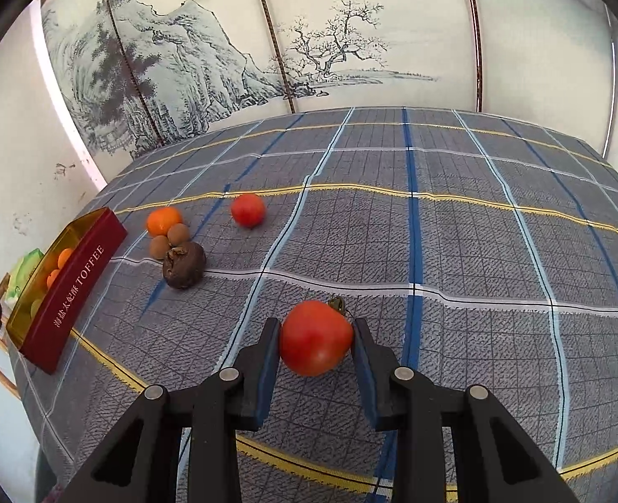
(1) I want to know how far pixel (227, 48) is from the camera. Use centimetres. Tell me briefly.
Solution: 50.9 centimeters from the camera.
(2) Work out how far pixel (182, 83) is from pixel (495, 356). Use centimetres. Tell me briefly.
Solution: Straight line: 89.3 centimeters.
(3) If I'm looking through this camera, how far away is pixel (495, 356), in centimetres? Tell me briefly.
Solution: Somewhere near 10.4 centimeters.
